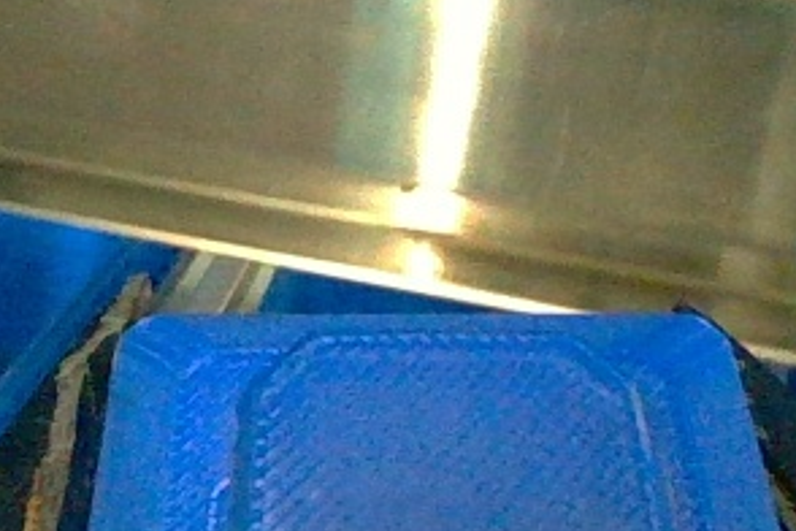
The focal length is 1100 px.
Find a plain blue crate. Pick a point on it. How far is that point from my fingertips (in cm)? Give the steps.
Where the fingertips would meet: at (399, 353), depth ≈ 10.0 cm
Plain blue crate: at (369, 518), depth ≈ 6.7 cm
Ahead = object depth - fingertip depth = 6.7 - 10.0 = -3.3 cm
Right of the fingertips ≈ -0.5 cm
Down from the fingertips ≈ 0.3 cm
Total distance = √(ahead² + right² + down²) = √((-3.3)² + (-0.5)² + 0.3²) = 3.4 cm
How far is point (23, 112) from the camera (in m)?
0.31
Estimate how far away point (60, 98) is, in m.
0.31
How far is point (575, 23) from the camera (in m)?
0.27
